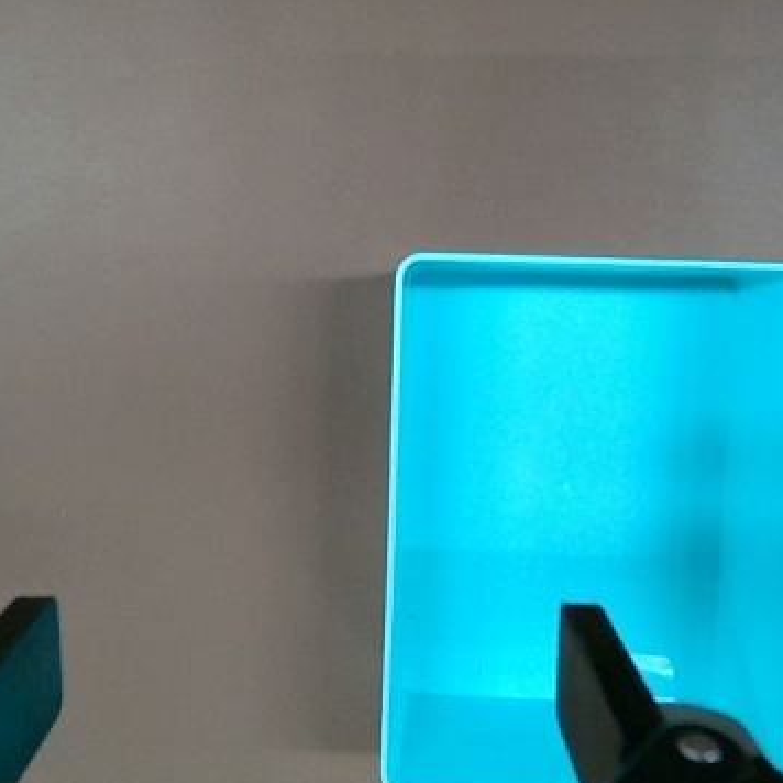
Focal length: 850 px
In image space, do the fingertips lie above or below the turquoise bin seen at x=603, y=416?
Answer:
below
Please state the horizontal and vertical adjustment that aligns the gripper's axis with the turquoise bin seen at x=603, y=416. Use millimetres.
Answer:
right by 172 millimetres, down by 62 millimetres
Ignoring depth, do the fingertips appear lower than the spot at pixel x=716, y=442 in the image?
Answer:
yes
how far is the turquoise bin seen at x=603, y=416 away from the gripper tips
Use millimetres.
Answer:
approximately 448 millimetres
